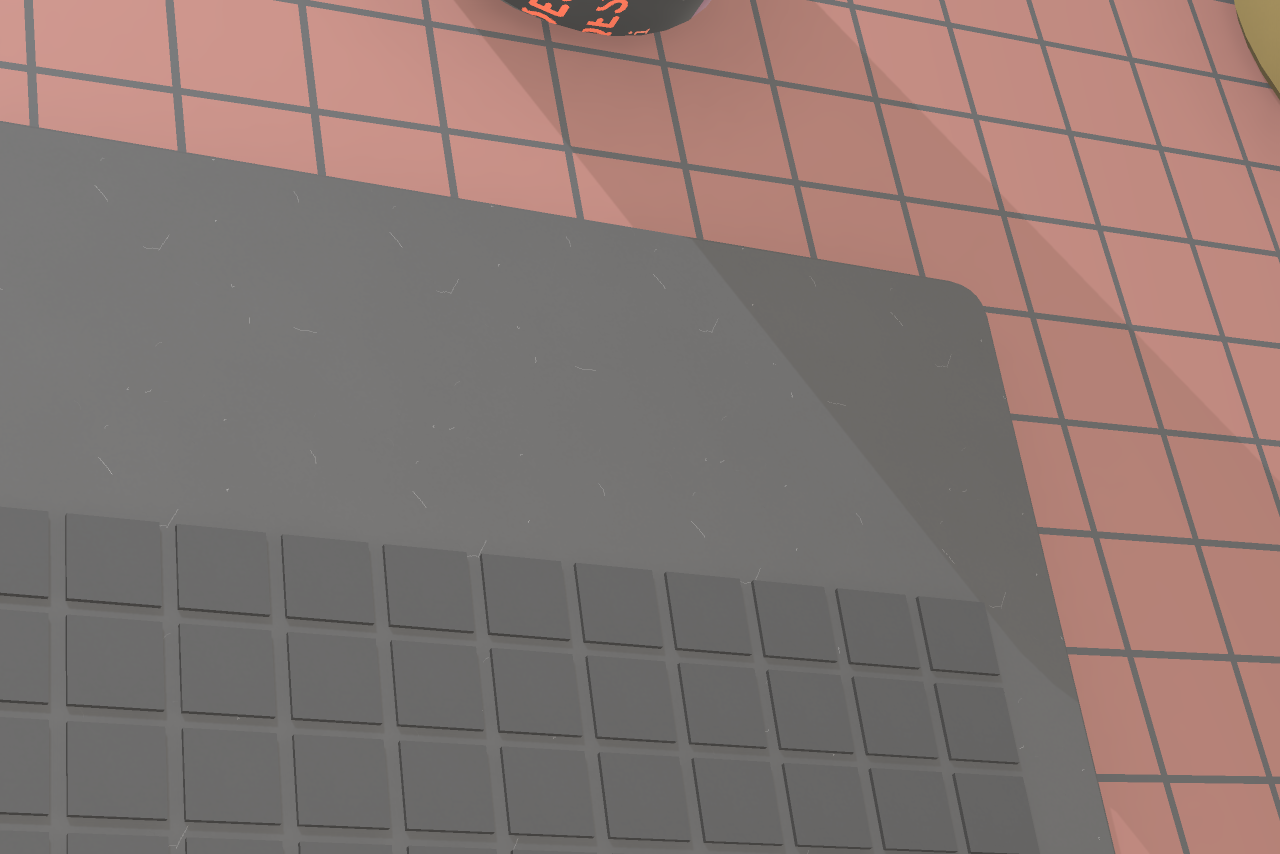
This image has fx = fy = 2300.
quick q: the spot at (1115, 409) farther from cam than the spot at (281, 253)? Answer: yes
Which is closer: the spot at (1216, 525), the spot at (110, 602)? Answer: spot at (110, 602)
How far apart, point to point, are the spot at (1216, 525) and the spot at (110, 602), in mm? Answer: 266
